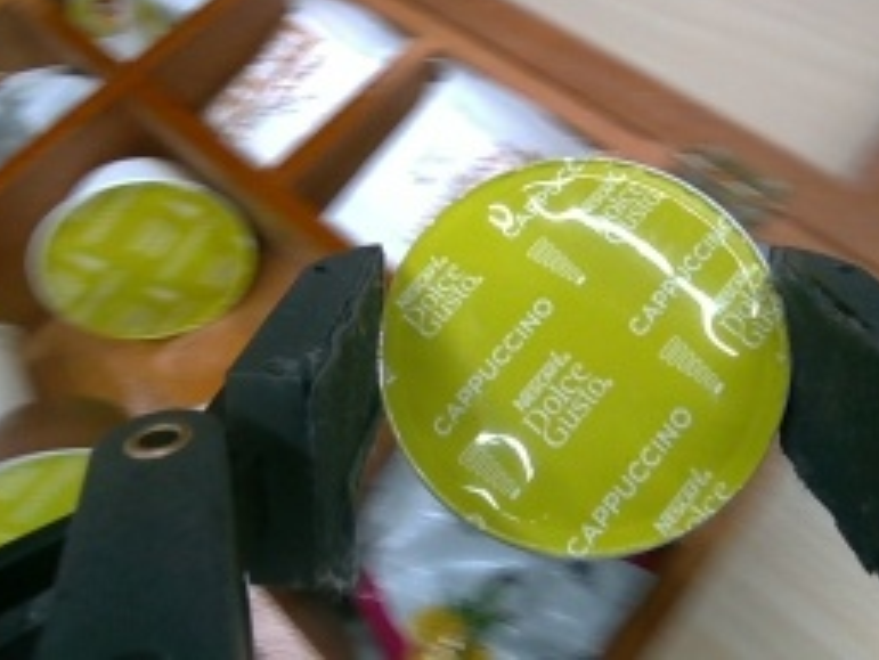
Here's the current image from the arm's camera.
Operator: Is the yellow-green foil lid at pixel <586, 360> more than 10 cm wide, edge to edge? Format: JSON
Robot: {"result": false}
